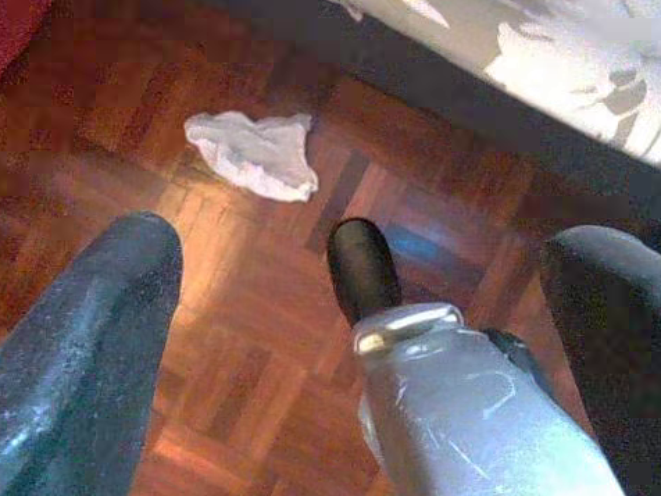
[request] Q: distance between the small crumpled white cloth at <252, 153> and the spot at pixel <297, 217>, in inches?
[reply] 3.6in
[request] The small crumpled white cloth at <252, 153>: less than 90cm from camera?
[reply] yes
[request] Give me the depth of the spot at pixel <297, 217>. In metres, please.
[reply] 0.674m
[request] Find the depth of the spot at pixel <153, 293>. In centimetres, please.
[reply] 8.4cm
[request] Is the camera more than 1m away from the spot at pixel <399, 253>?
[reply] no
